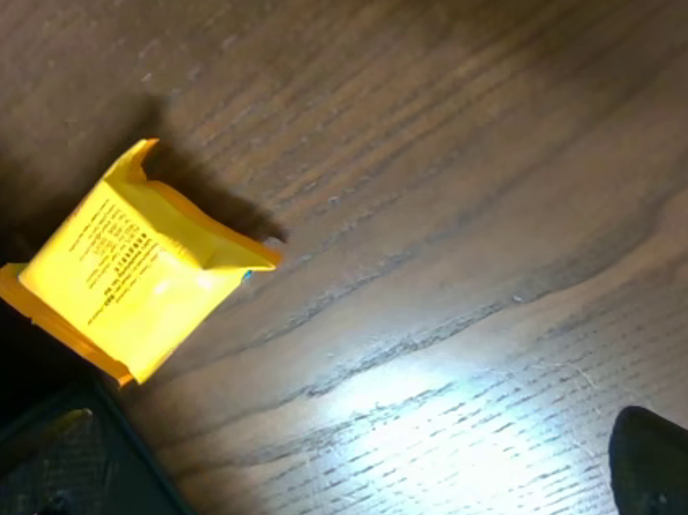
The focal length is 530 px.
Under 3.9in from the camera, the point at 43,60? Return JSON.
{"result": false}
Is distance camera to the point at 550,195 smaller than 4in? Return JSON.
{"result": false}
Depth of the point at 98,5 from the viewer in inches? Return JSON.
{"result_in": 6.5}
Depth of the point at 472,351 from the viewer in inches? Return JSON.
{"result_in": 6.9}
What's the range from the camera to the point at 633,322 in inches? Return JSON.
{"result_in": 6.4}
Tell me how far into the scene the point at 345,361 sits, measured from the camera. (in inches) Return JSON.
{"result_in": 7.2}
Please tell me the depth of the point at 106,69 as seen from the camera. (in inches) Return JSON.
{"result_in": 6.7}
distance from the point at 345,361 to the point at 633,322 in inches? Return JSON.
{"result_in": 3.7}
